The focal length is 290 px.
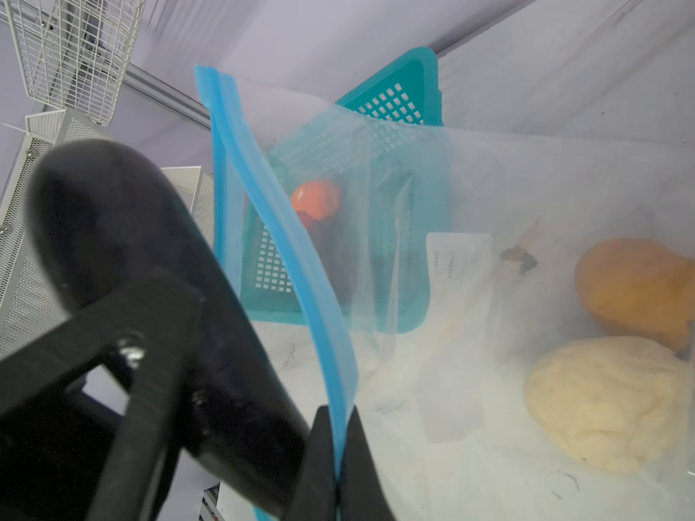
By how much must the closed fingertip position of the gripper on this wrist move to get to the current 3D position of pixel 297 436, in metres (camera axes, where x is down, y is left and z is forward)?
(0.004, 0.010, -0.003)

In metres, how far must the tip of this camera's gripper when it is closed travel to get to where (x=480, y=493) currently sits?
0.241

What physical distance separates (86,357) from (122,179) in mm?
47

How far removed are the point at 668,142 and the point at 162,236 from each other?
0.342 m

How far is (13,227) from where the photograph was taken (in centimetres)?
40.5

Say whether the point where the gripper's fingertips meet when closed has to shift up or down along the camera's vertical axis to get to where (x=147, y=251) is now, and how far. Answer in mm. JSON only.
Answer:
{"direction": "up", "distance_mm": 50}

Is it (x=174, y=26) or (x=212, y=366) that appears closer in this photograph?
(x=212, y=366)

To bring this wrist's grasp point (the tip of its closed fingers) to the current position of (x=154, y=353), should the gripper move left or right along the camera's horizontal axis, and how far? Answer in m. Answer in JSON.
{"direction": "left", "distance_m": 0.041}

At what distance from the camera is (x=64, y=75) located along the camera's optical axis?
0.447 metres

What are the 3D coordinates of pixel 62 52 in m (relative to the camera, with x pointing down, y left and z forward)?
(-0.320, 0.467, 0.446)

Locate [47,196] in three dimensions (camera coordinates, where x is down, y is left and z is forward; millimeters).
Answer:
(-17, 84, 77)

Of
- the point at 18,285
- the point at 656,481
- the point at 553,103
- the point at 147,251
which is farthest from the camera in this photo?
the point at 18,285

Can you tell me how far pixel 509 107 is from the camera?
321 millimetres

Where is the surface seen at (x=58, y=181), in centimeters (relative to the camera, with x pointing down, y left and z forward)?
(-2.1, 8.2, 7.8)

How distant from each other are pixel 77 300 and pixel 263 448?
0.064m

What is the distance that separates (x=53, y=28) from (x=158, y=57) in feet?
0.502

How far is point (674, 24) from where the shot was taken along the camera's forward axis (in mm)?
242

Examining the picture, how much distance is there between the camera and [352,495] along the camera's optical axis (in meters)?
0.062

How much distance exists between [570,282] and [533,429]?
10.8cm

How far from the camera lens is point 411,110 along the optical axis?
0.343 metres

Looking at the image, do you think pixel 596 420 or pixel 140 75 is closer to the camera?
pixel 596 420

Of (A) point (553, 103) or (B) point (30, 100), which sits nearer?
(A) point (553, 103)

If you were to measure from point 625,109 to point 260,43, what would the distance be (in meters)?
0.462

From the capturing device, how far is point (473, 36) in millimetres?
375

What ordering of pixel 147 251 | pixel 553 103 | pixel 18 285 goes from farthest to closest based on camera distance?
pixel 18 285
pixel 553 103
pixel 147 251

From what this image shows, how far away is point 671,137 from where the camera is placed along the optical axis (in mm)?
231

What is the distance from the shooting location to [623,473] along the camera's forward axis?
215 mm
